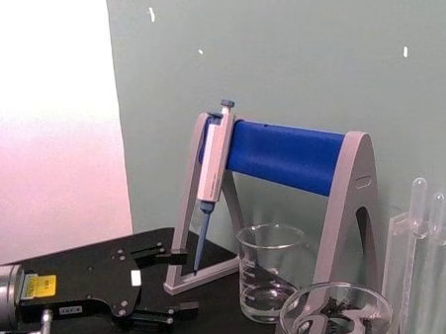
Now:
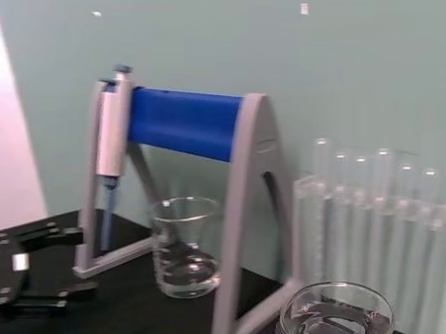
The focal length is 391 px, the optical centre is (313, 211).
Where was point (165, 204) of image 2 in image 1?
[253, 230]
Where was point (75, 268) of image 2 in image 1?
[165, 284]
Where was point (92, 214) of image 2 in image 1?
[186, 236]
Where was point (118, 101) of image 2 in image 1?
[221, 132]
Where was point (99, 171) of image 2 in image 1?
[197, 196]
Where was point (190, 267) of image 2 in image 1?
[270, 292]
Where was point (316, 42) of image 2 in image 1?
[417, 83]
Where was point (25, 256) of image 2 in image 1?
[139, 272]
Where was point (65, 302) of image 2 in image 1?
[172, 319]
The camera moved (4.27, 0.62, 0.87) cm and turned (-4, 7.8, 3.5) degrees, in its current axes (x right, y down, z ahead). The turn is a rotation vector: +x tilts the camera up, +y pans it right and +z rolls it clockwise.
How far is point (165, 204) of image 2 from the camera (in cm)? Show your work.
Same point in image 1: (253, 230)
Lens distortion: small
Without the rotation = (253, 230) rotated by (4, -7.8, -3.5) degrees = (198, 208)
Disparity in x = 198 - 165 = 33 px
Pixels from centre = 198 - 313 = -115 px
Depth = (focal length × move right - pixels from centre × move ahead) / disparity = (391 × 4.27 - (-115) × 0.87) / 33 = (1669.57 - (-100.05)) / 33 = 1769.62 / 33 = 53.6 cm
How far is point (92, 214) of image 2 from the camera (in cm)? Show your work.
Same point in image 1: (186, 236)
Lens distortion: small
Without the rotation = (186, 236) rotated by (4, -7.8, -3.5) degrees = (126, 219)
Disparity in x = 126 - 92 = 34 px
Pixels from centre = 126 - 313 = -187 px
Depth = (focal length × move right - pixels from centre × move ahead) / disparity = (391 × 4.27 - (-187) × 0.87) / 34 = (1669.57 - (-162.69)) / 34 = 1832.26 / 34 = 53.9 cm
